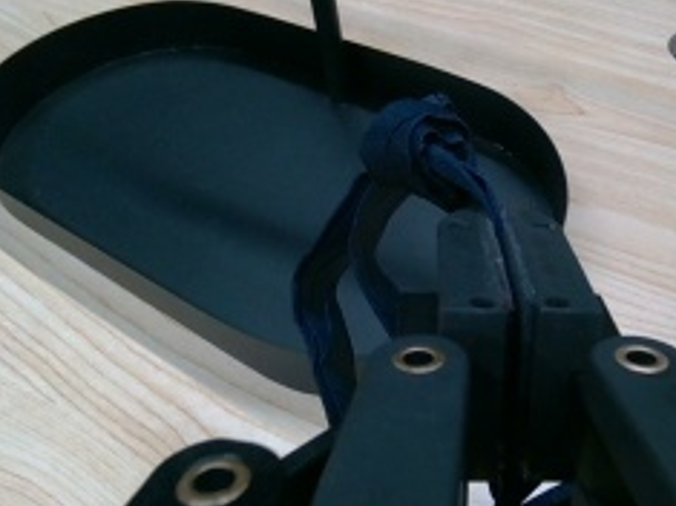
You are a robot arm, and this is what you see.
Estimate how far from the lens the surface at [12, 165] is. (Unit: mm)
335 mm
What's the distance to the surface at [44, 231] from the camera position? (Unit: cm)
28.3 cm
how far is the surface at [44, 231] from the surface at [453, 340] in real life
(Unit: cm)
24.6 cm
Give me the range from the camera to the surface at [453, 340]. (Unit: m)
0.079 m
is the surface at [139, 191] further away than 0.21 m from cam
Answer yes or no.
yes
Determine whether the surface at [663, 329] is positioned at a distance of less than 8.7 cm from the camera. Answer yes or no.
no
